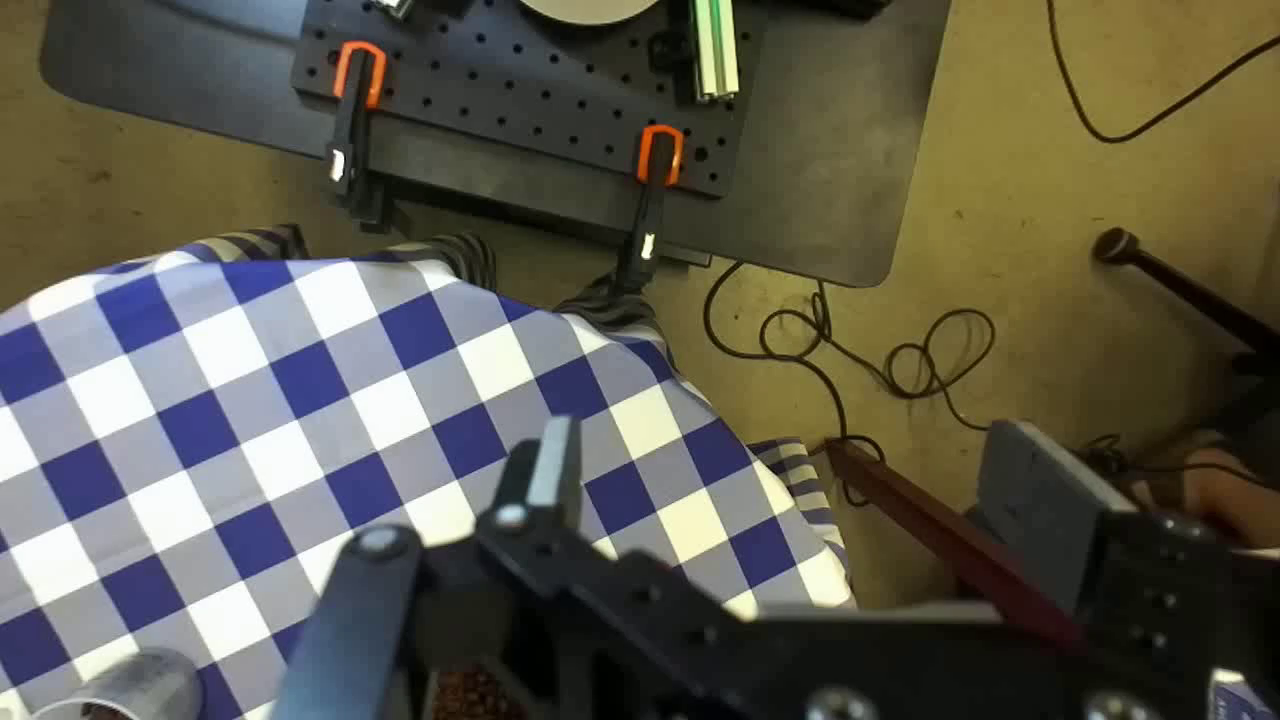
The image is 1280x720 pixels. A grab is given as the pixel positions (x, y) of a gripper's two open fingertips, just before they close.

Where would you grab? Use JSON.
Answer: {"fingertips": [[324, 117], [382, 127]]}

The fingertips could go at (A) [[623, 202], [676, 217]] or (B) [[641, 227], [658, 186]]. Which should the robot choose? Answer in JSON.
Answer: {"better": "A", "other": "too_narrow"}

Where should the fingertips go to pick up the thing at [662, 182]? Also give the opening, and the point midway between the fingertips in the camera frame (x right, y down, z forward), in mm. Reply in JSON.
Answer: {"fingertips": [[623, 196], [682, 202]], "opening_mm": 42, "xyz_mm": [10, -114, 518]}

